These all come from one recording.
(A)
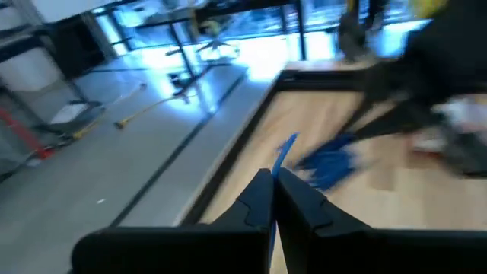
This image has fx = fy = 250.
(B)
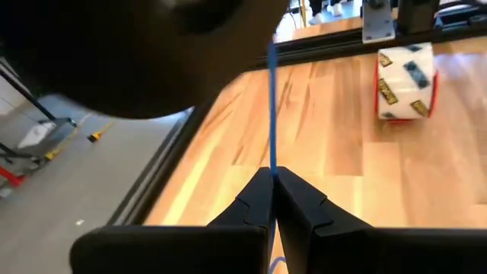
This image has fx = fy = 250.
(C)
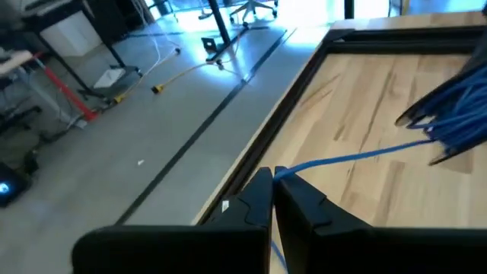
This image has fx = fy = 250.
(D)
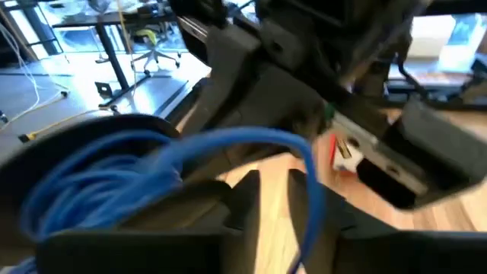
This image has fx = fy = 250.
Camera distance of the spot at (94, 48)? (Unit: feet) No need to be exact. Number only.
12

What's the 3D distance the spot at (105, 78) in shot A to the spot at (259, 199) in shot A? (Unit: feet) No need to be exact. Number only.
15

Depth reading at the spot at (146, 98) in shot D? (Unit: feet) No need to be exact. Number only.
9

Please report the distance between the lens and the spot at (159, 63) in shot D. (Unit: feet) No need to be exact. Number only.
11

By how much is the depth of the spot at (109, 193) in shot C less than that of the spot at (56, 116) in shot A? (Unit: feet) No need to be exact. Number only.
4

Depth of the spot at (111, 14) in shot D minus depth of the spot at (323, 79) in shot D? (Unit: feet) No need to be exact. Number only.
6

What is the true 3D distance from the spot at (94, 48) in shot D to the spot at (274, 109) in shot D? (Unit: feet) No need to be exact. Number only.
14

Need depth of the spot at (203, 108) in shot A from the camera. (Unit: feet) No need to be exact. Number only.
8

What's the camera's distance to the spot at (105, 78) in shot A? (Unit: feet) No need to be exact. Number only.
13

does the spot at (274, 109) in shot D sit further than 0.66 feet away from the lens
no

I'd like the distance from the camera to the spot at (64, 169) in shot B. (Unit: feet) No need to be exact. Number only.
7

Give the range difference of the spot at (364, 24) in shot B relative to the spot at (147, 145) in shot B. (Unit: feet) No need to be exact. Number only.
-5

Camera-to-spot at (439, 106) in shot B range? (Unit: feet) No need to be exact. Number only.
1

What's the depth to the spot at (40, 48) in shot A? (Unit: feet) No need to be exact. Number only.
8

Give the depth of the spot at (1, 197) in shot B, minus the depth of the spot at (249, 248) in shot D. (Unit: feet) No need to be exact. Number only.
6

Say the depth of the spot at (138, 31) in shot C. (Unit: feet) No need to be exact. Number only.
14

